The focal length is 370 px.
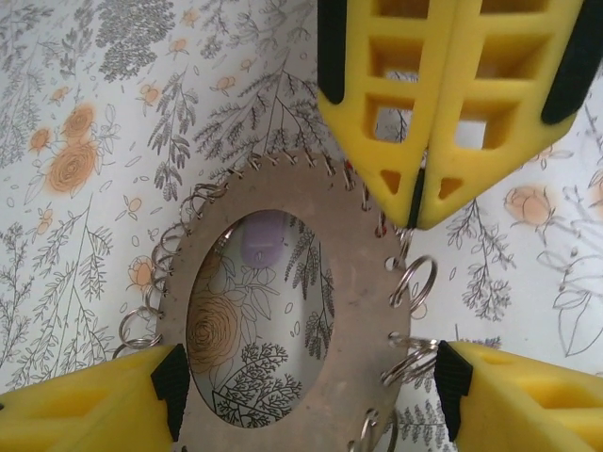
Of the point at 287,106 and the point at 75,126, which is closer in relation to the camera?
the point at 287,106

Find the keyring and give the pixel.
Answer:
[350, 282]

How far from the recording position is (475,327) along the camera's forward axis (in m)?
0.146

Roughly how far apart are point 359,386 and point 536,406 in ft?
0.192

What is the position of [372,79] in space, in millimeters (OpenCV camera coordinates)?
(14, -30, 76)

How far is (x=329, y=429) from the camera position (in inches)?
4.45

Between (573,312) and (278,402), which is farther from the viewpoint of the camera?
(278,402)

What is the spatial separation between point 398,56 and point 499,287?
110 millimetres

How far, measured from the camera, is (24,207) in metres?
0.266

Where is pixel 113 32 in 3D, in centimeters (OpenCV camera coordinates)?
(-16.7, -16.9, 31.6)

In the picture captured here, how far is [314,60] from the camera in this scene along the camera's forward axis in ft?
0.748

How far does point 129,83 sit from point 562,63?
294mm

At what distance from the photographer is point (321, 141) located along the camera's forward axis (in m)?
0.203

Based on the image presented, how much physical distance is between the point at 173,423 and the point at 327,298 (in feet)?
0.309

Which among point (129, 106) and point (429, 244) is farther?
point (129, 106)

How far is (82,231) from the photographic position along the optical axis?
237mm

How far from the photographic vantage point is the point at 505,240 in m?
0.154

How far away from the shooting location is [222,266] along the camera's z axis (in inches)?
7.60
